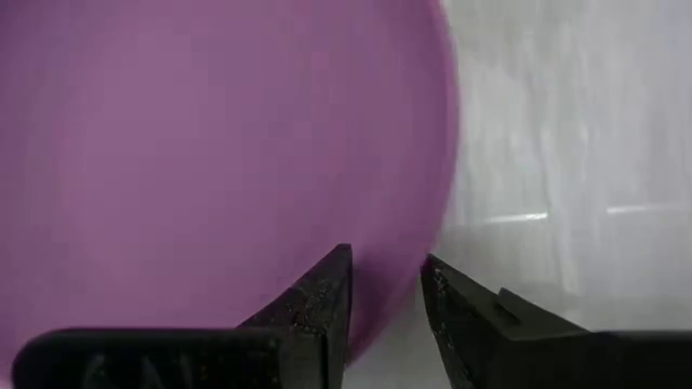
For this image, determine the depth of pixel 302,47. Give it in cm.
roughly 12.7 cm

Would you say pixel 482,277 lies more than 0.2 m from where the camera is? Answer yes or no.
no

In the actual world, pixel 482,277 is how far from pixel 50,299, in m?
roughly 0.160 m

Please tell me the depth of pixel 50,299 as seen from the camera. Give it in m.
roughly 0.134 m

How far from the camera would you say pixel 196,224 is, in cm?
roughly 13.2 cm

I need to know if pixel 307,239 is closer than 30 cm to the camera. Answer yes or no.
yes

